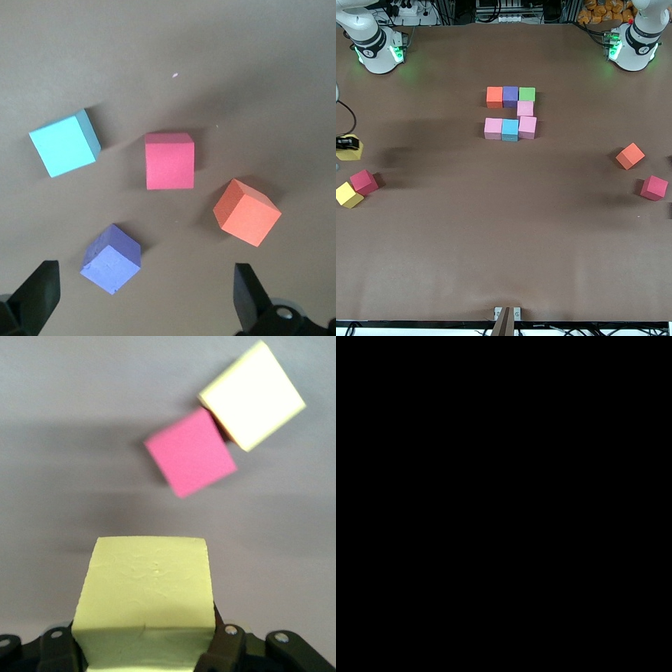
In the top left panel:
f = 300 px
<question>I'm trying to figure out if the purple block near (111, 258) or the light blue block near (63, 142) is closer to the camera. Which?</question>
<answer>Checking the purple block near (111, 258) against the light blue block near (63, 142), the one with less depth is the light blue block.</answer>
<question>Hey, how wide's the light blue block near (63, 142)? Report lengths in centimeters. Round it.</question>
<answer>Edge to edge, the light blue block near (63, 142) spans 7 centimeters.</answer>
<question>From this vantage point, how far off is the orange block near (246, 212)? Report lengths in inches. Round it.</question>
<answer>The orange block near (246, 212) is at a depth of 16 inches.</answer>
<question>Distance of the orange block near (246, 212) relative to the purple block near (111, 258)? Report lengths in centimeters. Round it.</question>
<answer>The Euclidean distance from the purple block near (111, 258) to the orange block near (246, 212) measures 19 centimeters.</answer>
